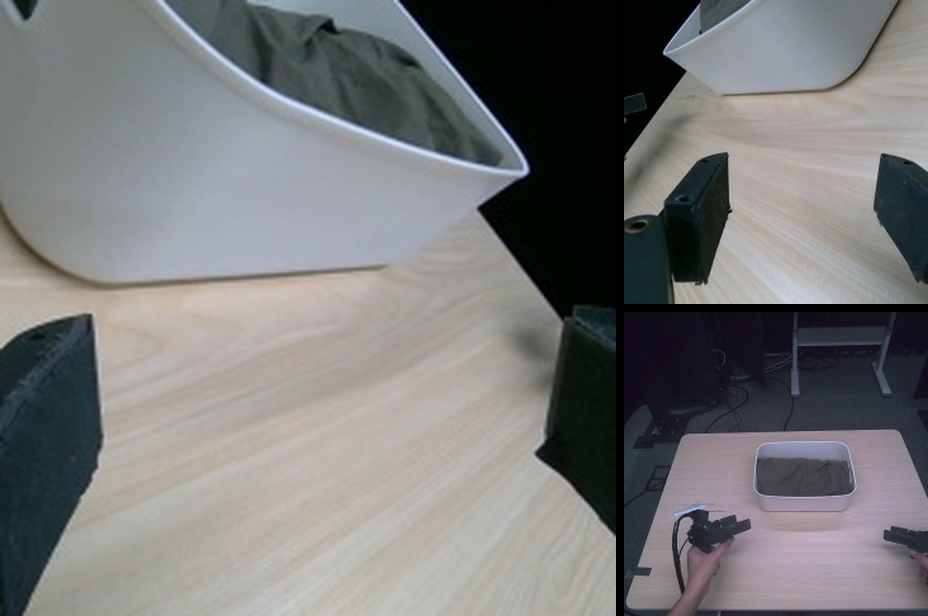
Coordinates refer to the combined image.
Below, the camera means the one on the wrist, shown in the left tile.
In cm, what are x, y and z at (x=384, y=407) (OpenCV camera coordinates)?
(3.5, 4.7, 29.6)

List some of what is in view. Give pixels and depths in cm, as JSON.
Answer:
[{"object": "cloth", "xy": [309, 58], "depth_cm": 32.7}, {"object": "tub", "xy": [237, 179], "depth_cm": 18.2}]

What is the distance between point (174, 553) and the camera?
176 millimetres

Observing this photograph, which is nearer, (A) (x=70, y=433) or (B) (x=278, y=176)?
(A) (x=70, y=433)

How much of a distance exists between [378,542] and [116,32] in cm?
19.3

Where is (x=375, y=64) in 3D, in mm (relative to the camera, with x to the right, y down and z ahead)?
(37, -136, 352)

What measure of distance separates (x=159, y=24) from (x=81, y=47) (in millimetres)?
29

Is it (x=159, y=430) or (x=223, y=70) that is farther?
(x=159, y=430)

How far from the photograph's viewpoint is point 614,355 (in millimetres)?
86

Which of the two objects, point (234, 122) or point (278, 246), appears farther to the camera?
point (278, 246)

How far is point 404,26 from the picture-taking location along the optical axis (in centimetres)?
39.2

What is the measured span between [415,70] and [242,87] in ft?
0.79

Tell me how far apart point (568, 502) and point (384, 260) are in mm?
174

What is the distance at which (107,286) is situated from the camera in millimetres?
220

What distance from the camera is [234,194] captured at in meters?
0.19

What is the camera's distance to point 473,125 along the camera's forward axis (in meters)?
0.36

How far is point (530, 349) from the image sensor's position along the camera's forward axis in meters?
0.47

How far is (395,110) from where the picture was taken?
33.7 cm
